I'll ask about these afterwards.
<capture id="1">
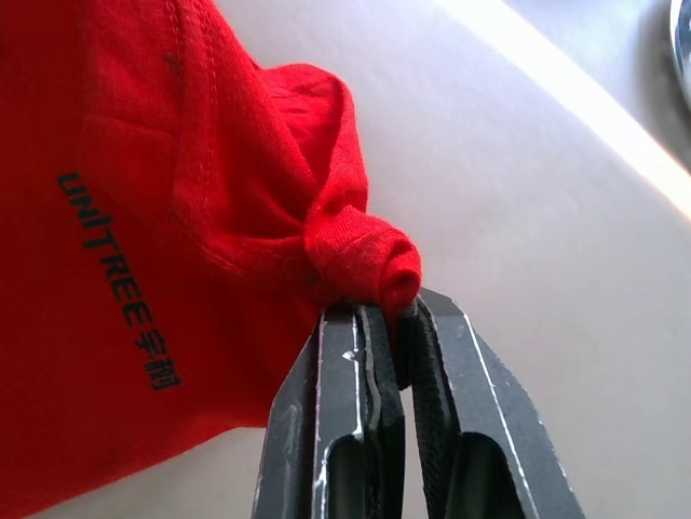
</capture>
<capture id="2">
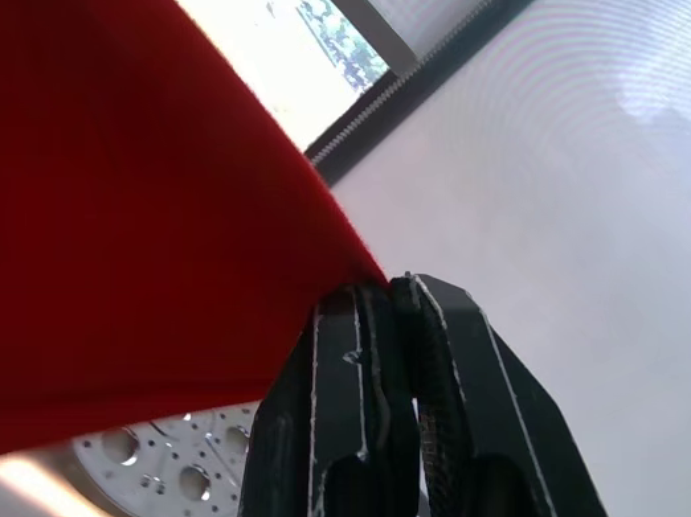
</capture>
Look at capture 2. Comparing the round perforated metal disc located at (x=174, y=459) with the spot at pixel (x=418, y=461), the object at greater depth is the round perforated metal disc located at (x=174, y=459).
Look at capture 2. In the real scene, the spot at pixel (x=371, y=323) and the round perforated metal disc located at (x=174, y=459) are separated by 356 mm, point to point.
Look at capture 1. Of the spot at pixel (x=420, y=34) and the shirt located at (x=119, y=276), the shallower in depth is the shirt located at (x=119, y=276).
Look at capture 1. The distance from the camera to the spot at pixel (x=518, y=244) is 171 mm.
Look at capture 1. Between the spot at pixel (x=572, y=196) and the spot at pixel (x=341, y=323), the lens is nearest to the spot at pixel (x=341, y=323).
